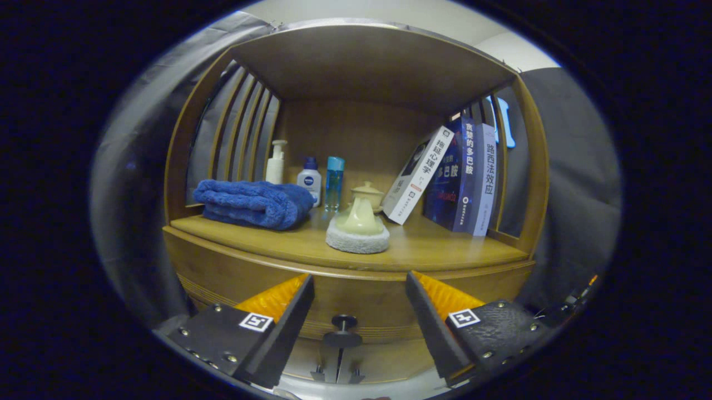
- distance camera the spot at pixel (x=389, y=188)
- Roughly 0.514 metres
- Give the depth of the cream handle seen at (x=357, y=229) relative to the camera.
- Roughly 0.192 metres
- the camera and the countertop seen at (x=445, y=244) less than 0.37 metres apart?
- Yes
